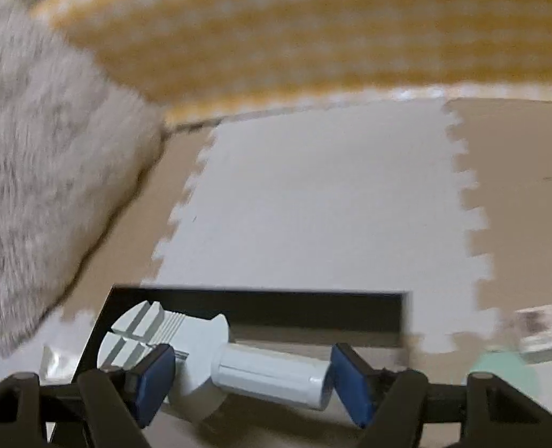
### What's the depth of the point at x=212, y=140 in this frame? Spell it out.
forty-eight centimetres

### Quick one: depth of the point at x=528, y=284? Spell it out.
twenty-four centimetres

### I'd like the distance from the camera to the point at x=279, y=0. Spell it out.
thirty-five centimetres

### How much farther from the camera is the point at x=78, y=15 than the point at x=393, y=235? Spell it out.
seven centimetres

